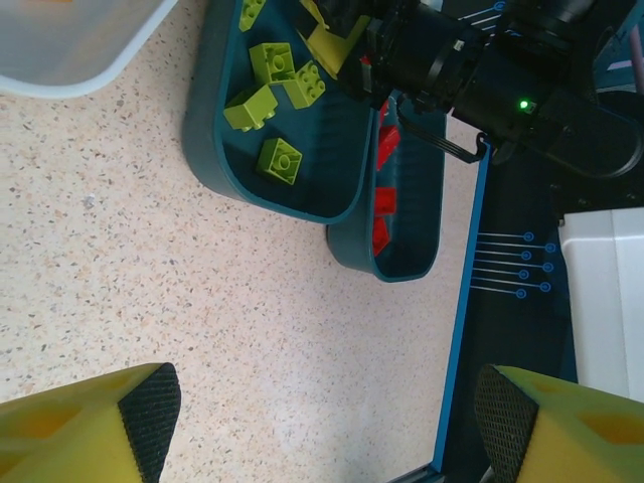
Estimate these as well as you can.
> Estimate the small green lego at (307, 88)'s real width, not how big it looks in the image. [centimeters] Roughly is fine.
About 4 cm.
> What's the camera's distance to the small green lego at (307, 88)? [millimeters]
It's 368 mm away.
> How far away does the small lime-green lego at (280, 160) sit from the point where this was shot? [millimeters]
Estimated at 354 mm.
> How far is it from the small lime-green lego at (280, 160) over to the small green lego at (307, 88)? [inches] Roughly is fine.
Somewhere around 3 in.
